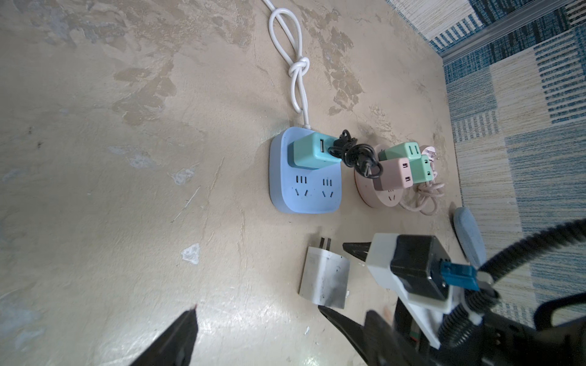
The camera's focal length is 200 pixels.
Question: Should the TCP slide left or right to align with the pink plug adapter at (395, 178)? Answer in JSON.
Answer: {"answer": "right"}

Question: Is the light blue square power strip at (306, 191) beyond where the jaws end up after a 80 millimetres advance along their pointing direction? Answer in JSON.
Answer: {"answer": true}

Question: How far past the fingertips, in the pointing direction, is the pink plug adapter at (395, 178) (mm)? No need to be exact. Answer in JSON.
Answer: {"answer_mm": 228}

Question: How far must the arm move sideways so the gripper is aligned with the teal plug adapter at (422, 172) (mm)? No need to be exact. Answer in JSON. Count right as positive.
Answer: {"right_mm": 228}

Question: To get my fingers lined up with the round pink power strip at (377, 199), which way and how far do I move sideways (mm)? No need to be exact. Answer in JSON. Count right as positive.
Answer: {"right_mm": 162}

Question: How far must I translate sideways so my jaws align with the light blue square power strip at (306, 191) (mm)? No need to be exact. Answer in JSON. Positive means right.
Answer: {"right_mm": 28}

